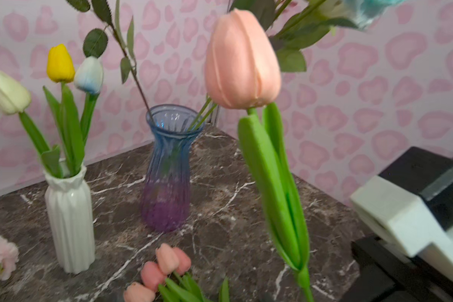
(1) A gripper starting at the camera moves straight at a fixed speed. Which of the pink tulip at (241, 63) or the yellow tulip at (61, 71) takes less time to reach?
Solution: The pink tulip
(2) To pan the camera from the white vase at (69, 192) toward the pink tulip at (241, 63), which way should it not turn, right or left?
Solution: Left
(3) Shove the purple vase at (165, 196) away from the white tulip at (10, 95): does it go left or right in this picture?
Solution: Right
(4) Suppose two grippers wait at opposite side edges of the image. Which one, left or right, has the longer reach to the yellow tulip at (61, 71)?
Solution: Right
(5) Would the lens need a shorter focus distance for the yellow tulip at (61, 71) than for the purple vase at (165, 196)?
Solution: Yes
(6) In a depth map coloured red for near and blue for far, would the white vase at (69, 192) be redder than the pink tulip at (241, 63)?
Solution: No
